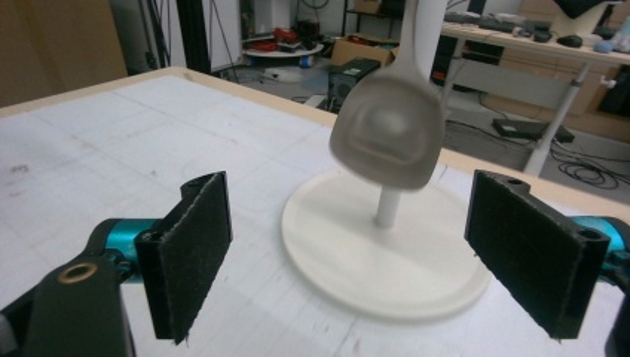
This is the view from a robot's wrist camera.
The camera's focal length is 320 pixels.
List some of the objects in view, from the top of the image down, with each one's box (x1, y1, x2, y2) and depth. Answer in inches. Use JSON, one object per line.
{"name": "cardboard box", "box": [0, 0, 126, 107], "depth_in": 61.4}
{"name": "white desk", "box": [441, 22, 630, 176], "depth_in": 66.5}
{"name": "cardboard box", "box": [331, 34, 398, 67], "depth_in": 106.4}
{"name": "white desk", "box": [0, 68, 630, 357], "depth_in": 15.9}
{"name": "white round stand", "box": [282, 170, 490, 320], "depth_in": 11.0}

